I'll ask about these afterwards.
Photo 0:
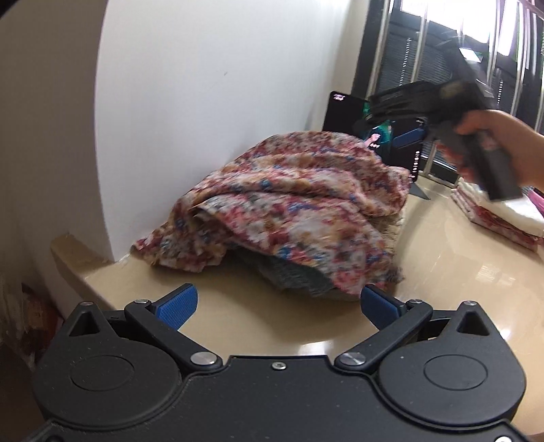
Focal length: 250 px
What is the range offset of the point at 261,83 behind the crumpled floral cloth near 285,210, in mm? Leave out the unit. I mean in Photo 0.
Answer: 117
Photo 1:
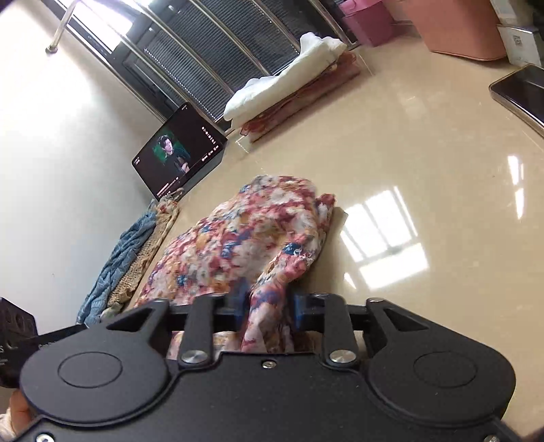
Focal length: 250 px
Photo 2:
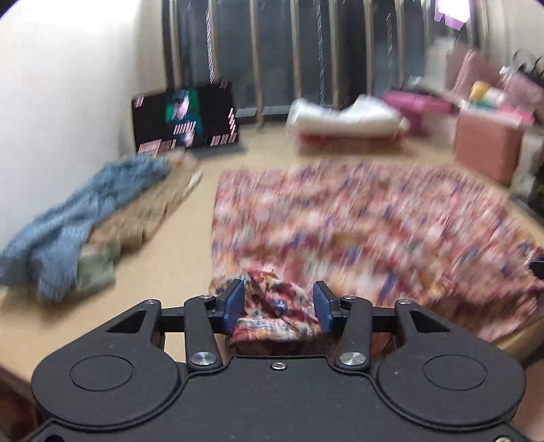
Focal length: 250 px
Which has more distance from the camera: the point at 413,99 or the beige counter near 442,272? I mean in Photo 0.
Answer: beige counter near 442,272
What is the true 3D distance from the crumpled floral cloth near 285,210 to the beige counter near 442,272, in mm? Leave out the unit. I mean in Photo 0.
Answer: 219
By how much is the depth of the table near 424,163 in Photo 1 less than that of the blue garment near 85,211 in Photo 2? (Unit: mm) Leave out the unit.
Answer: 84
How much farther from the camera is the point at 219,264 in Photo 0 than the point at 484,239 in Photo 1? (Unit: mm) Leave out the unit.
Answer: 124
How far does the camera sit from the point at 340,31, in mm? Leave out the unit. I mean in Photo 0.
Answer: 590
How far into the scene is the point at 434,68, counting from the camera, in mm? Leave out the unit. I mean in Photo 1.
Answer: 223
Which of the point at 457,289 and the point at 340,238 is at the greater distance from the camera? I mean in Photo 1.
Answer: point at 340,238
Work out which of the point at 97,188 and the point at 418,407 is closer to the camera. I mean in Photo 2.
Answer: point at 418,407
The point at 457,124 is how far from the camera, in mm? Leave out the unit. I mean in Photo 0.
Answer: 190
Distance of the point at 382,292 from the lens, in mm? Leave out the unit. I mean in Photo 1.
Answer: 121
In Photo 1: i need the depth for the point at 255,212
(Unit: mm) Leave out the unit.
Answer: 169
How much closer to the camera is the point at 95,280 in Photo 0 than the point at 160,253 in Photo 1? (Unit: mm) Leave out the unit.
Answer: 275
